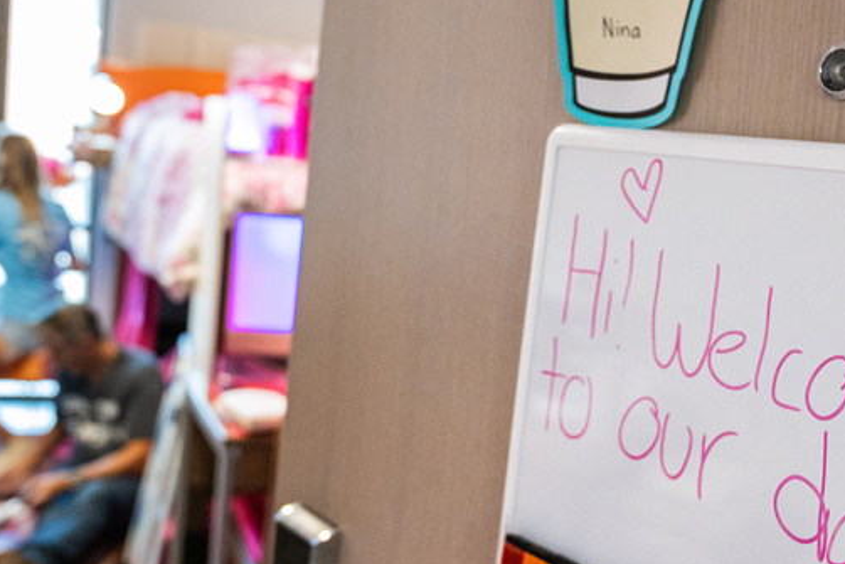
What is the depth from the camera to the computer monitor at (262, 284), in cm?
250.0
